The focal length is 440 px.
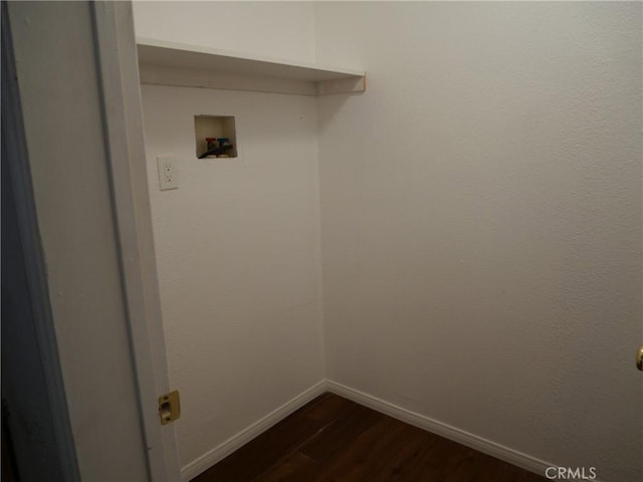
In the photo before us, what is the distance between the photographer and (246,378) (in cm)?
222

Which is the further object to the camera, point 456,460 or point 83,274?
point 456,460

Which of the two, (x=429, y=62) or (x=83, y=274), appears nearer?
(x=83, y=274)

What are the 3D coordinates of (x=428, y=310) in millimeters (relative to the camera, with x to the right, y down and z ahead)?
(529, 345, 2188)

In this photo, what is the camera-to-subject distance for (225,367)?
6.94 feet

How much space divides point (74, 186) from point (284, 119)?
173 centimetres

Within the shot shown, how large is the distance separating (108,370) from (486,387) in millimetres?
1832

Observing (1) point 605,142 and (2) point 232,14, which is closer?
(1) point 605,142

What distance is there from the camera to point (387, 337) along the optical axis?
2375 mm

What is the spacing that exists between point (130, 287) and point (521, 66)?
1686mm

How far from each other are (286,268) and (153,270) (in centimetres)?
162

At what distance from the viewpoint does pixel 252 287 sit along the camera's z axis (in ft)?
7.20

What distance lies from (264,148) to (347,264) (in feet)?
2.54

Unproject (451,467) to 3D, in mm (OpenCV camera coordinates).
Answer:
(590, 1027, 2008)

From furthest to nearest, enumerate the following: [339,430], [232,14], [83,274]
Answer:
[339,430], [232,14], [83,274]

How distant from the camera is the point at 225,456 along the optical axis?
7.03 ft

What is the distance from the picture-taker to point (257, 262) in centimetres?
220

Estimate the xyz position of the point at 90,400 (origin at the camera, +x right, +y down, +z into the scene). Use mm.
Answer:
(-344, 238, 661)

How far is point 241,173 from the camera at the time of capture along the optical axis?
6.79ft

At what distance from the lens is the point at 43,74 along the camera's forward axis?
563 mm

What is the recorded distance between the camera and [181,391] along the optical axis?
1943 millimetres

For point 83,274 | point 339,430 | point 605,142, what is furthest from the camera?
point 339,430

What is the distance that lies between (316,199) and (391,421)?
50.0 inches
